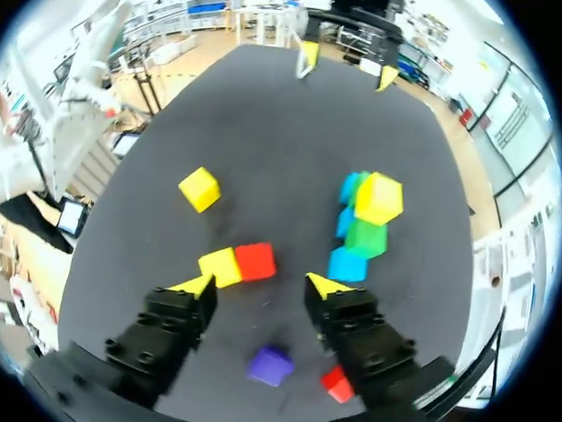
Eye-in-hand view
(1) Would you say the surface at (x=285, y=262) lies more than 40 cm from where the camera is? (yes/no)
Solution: No.
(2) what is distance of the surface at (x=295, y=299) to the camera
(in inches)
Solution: About 7.0 in.
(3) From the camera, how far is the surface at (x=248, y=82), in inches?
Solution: About 12.9 in.
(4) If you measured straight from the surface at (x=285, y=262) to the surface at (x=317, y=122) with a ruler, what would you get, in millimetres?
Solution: About 226 mm.
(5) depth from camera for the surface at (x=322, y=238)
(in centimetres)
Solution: About 20.7 cm.
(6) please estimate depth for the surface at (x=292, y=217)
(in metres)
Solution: About 0.214 m.
